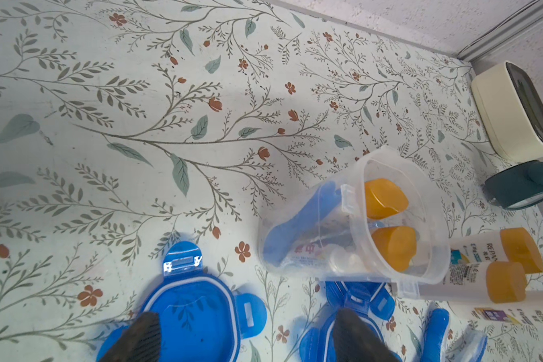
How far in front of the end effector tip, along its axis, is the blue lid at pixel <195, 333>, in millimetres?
~76 millimetres
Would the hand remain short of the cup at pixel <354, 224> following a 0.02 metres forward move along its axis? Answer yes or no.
yes
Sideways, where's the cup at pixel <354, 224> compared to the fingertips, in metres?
right 0.055 metres
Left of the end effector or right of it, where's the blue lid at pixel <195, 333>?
left
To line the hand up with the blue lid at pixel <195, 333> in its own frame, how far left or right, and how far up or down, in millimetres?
left 47 millimetres and down 118 millimetres
